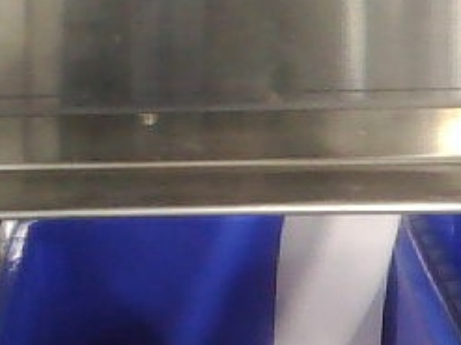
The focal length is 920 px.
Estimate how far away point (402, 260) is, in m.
0.78
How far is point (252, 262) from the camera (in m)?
0.86
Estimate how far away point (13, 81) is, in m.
0.24
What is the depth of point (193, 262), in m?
0.86
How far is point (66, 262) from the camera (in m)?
0.86
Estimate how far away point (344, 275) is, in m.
0.82
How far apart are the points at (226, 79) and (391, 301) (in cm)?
62.1
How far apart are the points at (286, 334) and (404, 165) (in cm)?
63.7
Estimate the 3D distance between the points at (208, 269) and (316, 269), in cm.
10.3
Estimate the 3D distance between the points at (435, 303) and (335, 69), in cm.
52.5
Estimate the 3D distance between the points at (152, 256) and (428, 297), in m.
0.26
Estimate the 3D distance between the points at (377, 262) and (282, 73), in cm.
60.7
